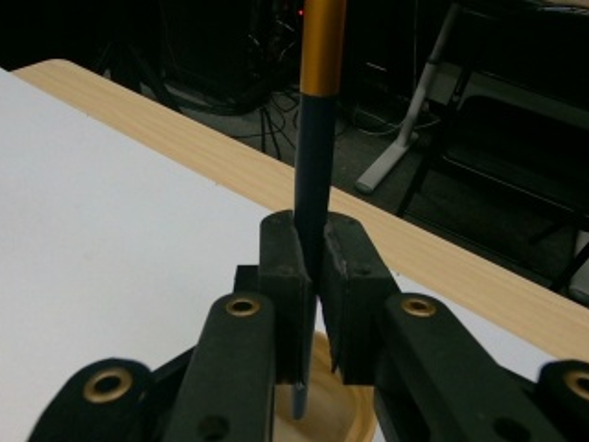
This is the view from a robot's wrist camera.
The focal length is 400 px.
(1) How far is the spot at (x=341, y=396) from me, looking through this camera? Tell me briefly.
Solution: Seen from the camera, the spot at (x=341, y=396) lies at a depth of 23.6 cm.
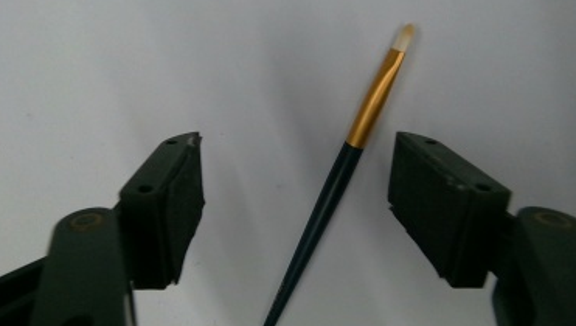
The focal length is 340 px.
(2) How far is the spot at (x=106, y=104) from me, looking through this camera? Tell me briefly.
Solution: Seen from the camera, the spot at (x=106, y=104) lies at a depth of 15.1 cm.
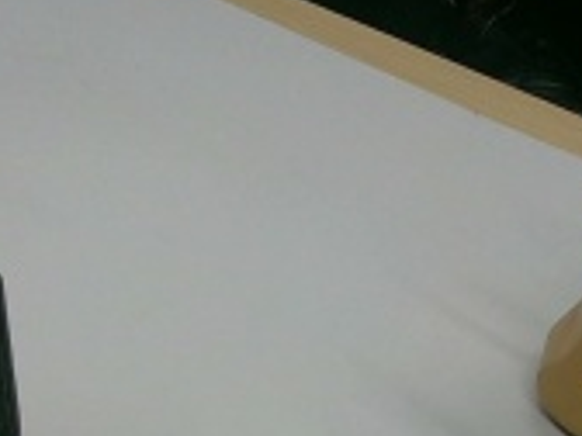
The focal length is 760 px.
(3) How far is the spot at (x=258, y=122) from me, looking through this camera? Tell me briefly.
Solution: Seen from the camera, the spot at (x=258, y=122) lies at a depth of 44.8 cm.
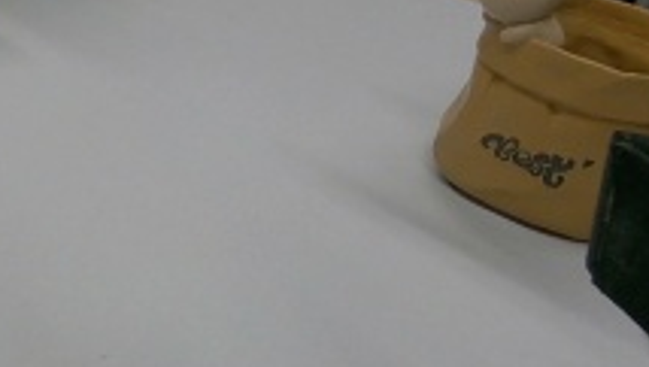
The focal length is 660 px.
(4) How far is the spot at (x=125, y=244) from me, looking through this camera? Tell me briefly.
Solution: Seen from the camera, the spot at (x=125, y=244) lies at a depth of 24.4 cm.
